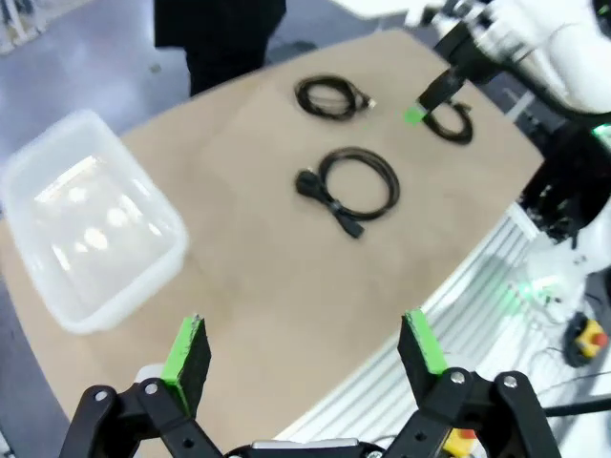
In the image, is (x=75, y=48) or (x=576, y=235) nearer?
(x=576, y=235)

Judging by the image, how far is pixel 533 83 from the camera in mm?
367

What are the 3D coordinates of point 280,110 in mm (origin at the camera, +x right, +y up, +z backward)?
(-52, 256, -678)

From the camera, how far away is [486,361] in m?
0.683

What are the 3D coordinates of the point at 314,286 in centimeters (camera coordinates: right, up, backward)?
(1.4, -8.0, -53.5)

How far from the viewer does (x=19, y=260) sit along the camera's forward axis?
45.5 centimetres

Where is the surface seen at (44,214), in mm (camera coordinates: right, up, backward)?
(-453, 37, -481)

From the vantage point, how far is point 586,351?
675mm

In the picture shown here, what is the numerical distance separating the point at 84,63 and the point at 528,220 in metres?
2.620

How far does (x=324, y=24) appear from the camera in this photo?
2262mm

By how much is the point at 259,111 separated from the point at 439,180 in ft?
1.297

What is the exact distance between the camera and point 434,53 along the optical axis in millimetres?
895

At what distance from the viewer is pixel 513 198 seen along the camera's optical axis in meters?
0.700

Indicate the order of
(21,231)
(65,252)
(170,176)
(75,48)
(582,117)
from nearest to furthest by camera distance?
(582,117)
(21,231)
(65,252)
(170,176)
(75,48)

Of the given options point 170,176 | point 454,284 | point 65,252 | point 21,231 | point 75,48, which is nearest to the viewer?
point 21,231

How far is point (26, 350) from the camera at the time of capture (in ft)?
3.555

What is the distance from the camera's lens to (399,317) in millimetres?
539

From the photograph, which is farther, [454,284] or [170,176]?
[454,284]

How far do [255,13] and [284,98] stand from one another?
0.818ft

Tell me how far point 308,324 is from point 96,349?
326 millimetres

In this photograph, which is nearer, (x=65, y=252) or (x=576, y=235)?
(x=65, y=252)

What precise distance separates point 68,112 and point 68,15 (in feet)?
4.647

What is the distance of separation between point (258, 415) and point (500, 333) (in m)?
0.600
